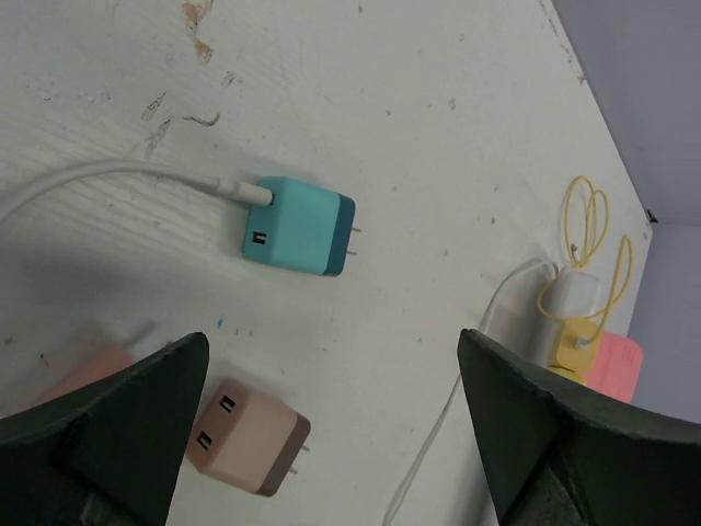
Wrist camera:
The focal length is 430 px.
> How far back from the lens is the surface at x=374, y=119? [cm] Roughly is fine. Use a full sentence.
The estimated depth of the surface at x=374, y=119 from the camera is 25 centimetres.
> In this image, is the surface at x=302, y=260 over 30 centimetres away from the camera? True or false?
false
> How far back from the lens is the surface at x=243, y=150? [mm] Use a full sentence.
From where the picture was taken, the surface at x=243, y=150 is about 196 millimetres away.
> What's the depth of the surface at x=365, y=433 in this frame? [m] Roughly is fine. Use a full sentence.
The distance from the camera to the surface at x=365, y=433 is 0.28 metres.
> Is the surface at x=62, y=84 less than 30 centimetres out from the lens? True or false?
true
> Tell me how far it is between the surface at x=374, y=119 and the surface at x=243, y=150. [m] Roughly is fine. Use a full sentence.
From the surface at x=374, y=119 to the surface at x=243, y=150 it is 0.09 metres.
